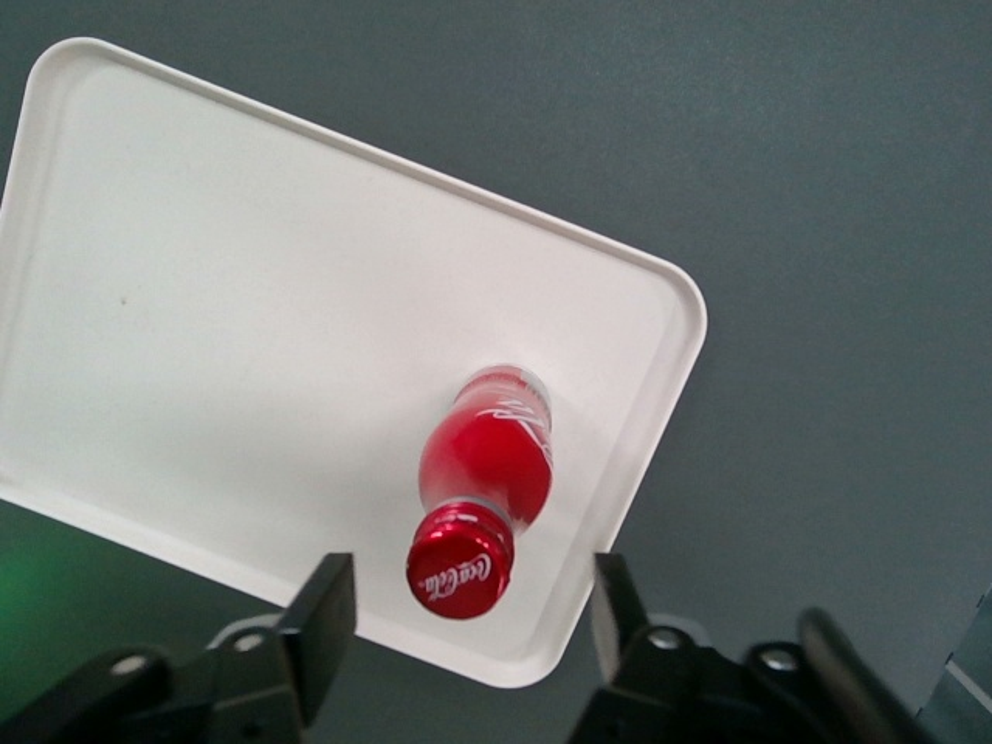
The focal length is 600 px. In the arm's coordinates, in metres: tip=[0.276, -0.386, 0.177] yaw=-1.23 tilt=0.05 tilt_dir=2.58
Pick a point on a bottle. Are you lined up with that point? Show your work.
Bottle: pixel (487, 456)
Spot straight below the gripper: (465, 577)
Gap right in the picture ≈ 0.004 m
Gap up in the picture ≈ 0.019 m
Picture right, in the arm's axes = (cos(yaw), sin(yaw)) = (cos(-1.23), sin(-1.23)) = (0.334, -0.942)
Picture up, in the arm's axes = (-sin(yaw), cos(yaw)) = (0.942, 0.334)
Move = gap right × picture right + gap up × picture up = 0.004 × (0.334, -0.942) + 0.019 × (0.942, 0.334) = (0.019, 0.003) m
Target = tip + move = (0.276, -0.386) + (0.019, 0.003) = (0.295, -0.383) m
Distance to move = √(0.019² + 0.003²) = 0.019 m
Lined up (within 0.02 m)? 0.019 < 0.02, so yes
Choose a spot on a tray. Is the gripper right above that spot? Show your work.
Tray: pixel (253, 301)
Spot straight below the gripper: (465, 577)
Gap right in the picture ≈ -0.133 m
Gap up in the picture ≈ 0.066 m
Picture right, in the arm's axes = (cos(yaw), sin(yaw)) = (cos(-1.23), sin(-1.23)) = (0.334, -0.942)
Picture up, in the arm's axes = (-sin(yaw), cos(yaw)) = (0.942, 0.334)
Move = gap right × picture right + gap up × picture up = -0.133 × (0.334, -0.942) + 0.066 × (0.942, 0.334) = (0.018, 0.147) m
Target = tip + move = (0.276, -0.386) + (0.018, 0.147) = (0.294, -0.239) m
Distance to move = √(0.018² + 0.147²) = 0.148 m
Lined up (within 0.02 m)? 0.148 ≥ 0.02, so no
